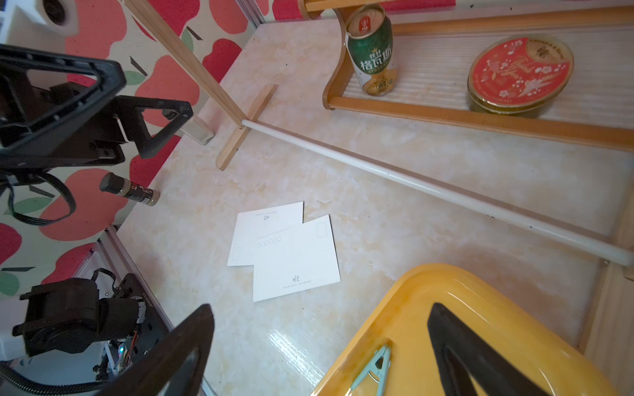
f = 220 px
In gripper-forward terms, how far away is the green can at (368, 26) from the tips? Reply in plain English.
Projected onto the approach axis, the distance from the fingertips to the green can at (368, 26) comes to 29.8 centimetres.

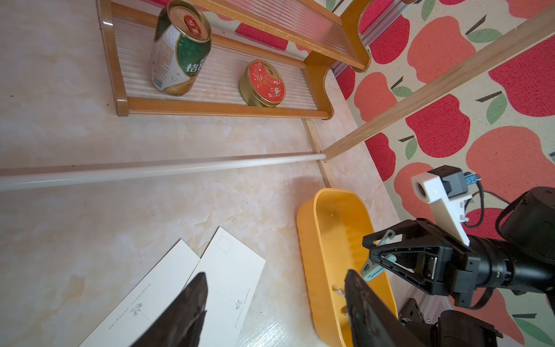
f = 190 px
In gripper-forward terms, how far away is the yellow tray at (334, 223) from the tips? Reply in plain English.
Projected onto the approach axis, the distance from the fingertips to the yellow tray at (334, 223) comes to 27.3 centimetres.

